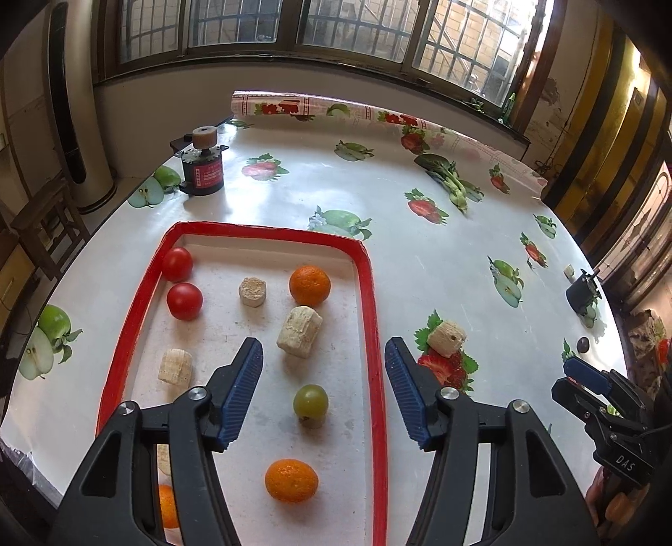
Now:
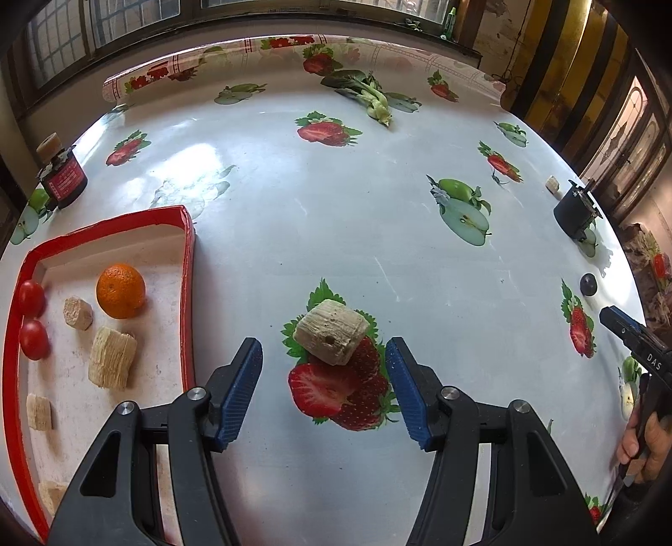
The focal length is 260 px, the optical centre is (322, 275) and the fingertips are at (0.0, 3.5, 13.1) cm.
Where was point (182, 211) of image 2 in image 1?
[361, 245]
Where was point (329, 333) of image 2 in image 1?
[453, 334]
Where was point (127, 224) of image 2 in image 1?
[304, 238]
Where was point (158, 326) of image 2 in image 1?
[332, 318]
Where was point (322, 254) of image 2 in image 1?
[435, 295]
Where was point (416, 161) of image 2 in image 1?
[482, 244]
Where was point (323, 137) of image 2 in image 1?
[425, 213]
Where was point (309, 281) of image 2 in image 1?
[427, 310]
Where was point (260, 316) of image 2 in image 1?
[404, 325]
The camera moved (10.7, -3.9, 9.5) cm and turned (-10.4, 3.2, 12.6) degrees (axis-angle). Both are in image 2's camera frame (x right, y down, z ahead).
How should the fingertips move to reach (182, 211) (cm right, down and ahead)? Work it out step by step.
In image 1: (361, 245)
Lens distortion: too large to triangulate
Depth by eye ~ 15.4 cm
Right of the camera ~ -9.5 cm
Down from the camera ~ -4.3 cm
From the fingertips = (right, down, depth) - fingertips = (-9.5, -4.3, 15.4) - (0.0, 3.5, 13.1) = (-9.5, -7.8, 2.3) cm
Is that point where the fingertips would close? no
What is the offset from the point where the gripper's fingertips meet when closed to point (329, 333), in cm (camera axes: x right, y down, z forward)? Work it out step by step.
In image 1: (453, 334)
Lens distortion: too large to triangulate
Depth by eye ~ 12.2 cm
Right of the camera = (x - centre x) * depth / focal length = (329 - 322) * 12.2 / 260 = 0.3 cm
Down from the camera = (y - centre y) * depth / focal length = (333 - 275) * 12.2 / 260 = 2.7 cm
From the fingertips = (right, down, depth) - fingertips = (0.3, 2.7, 12.2) - (0.0, 3.5, 13.1) = (0.3, -0.8, -0.9) cm
Is that point where the fingertips would close? yes
